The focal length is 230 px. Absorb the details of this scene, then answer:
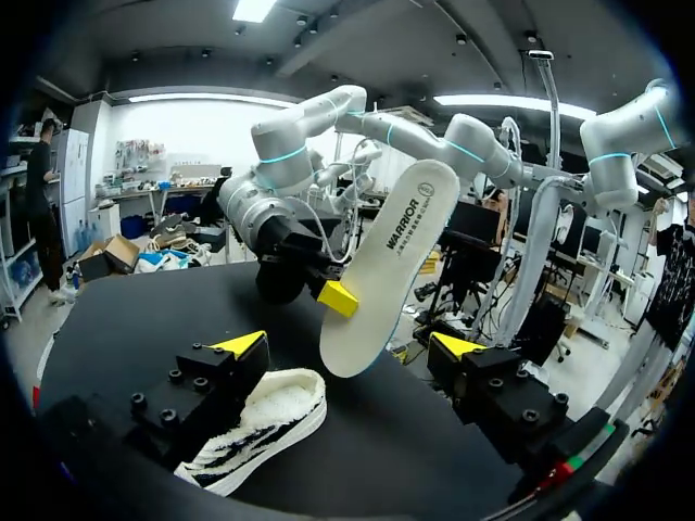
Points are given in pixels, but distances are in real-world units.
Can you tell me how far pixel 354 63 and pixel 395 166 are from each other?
307.8cm

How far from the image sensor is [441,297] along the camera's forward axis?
2252 millimetres

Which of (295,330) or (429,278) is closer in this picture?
(295,330)

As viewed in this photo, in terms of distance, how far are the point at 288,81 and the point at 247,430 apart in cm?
502.3

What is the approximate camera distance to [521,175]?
651mm

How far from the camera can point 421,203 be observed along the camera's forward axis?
0.202 metres

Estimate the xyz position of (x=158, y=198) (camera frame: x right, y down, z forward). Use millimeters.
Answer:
(-3384, -996, 2911)

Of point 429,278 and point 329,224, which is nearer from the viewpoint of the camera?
point 329,224

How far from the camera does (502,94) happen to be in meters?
1.969

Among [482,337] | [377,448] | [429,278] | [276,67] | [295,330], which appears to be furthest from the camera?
[276,67]

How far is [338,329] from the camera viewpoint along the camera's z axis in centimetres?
24.5

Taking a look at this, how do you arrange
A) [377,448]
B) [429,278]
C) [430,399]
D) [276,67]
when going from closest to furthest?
[377,448] < [430,399] < [429,278] < [276,67]

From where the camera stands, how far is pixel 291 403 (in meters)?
0.236

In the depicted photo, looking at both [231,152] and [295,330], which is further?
[231,152]

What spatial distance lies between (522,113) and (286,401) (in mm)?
5001

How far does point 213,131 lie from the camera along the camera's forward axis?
11.154ft

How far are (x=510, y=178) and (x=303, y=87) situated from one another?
4.636 meters

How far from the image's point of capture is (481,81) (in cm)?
270.0

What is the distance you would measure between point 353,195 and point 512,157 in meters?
1.398

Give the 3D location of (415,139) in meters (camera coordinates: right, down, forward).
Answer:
(0.168, -0.295, 0.520)

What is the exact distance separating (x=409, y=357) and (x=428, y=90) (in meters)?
5.010

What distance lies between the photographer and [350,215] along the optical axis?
2039mm

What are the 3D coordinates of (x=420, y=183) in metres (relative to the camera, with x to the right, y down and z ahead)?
(0.068, -0.067, 0.204)
